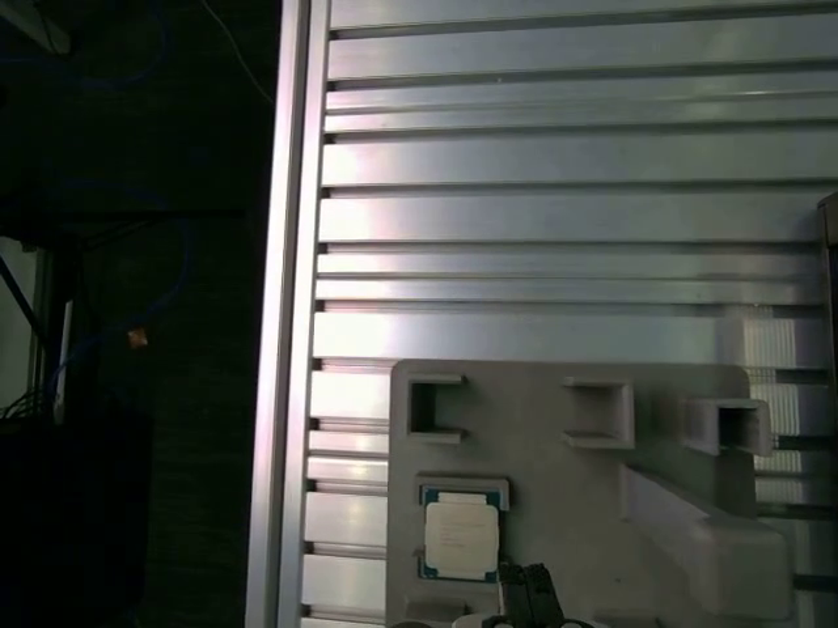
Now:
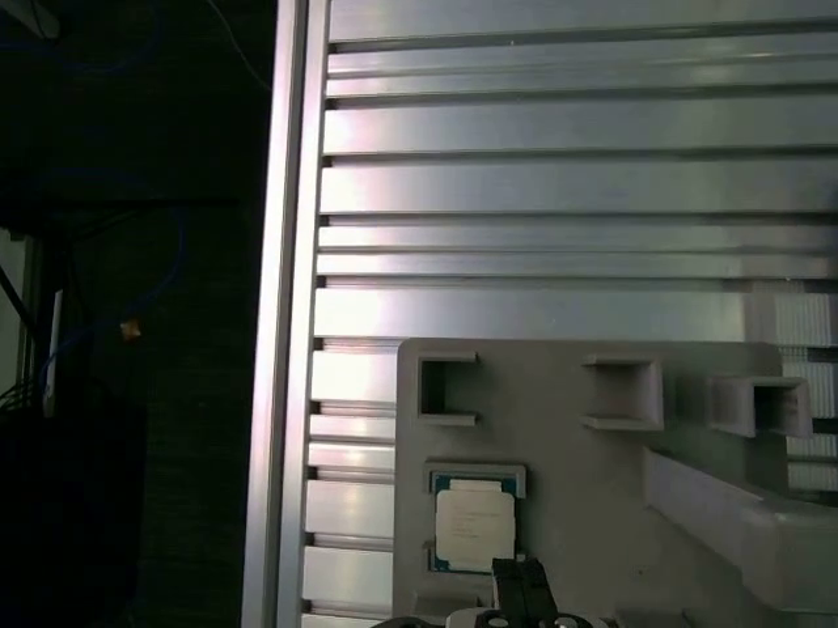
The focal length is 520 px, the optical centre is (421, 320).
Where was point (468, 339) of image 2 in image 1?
[457, 360]
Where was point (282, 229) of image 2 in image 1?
[284, 256]
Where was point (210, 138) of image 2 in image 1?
[216, 150]
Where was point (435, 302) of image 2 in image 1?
[427, 326]
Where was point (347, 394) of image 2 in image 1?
[345, 411]
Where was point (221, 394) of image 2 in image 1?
[227, 402]
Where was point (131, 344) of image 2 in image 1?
[138, 353]
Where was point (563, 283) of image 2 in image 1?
[547, 308]
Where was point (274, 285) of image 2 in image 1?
[276, 309]
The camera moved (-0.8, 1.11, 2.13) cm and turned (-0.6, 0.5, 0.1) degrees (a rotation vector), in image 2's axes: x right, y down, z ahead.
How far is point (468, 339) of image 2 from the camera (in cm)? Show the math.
Match in image 1: (457, 360)
Lens distortion: small
With the camera's turn undone = (457, 360) rotated by (0.6, -0.5, -0.1) degrees = (452, 354)
Shift in x = 452 - 468 = -16 px
Pixels from centre = 452 - 421 = 31 px
Depth = (focal length × move right - pixels from centre × move ahead) / shift = (520 × (-0.8) - 31 × 2.13) / (-16) = (-416 - 66.03) / (-16) = -482.03 / (-16) = 30.1 cm
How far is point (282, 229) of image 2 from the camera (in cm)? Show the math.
Match in image 1: (284, 256)
Lens distortion: small
With the camera's turn undone = (284, 256) rotated by (0.6, -0.5, -0.1) degrees = (279, 251)
Shift in y = 251 - 229 = 22 px
Pixels from centre = 251 - 320 = -69 px
Depth = (focal length × move down - pixels from centre × move ahead) / shift = (520 × 1.11 - (-69) × 2.13) / 22 = (577.2 - (-146.97)) / 22 = 724.17 / 22 = 32.9 cm
